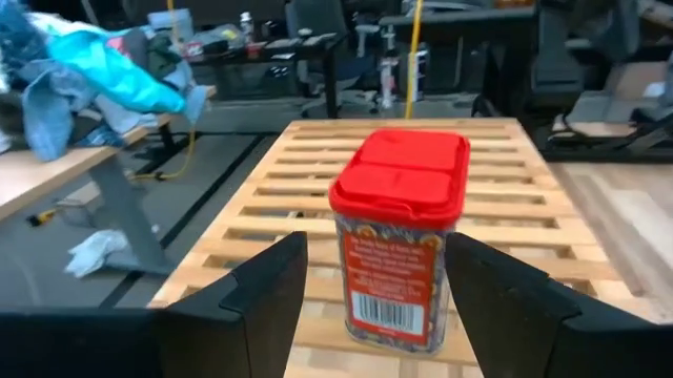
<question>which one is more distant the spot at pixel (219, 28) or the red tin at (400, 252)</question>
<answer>spot at pixel (219, 28)</answer>
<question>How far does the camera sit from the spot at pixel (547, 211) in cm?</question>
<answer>23.4</answer>
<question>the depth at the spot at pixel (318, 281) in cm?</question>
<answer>19.8</answer>
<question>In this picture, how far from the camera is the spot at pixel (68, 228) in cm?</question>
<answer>193.5</answer>
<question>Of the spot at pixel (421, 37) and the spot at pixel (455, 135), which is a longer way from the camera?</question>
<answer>spot at pixel (421, 37)</answer>
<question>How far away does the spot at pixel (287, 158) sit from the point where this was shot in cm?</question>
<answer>33.8</answer>
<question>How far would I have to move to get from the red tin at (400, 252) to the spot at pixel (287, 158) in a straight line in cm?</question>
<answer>23.3</answer>
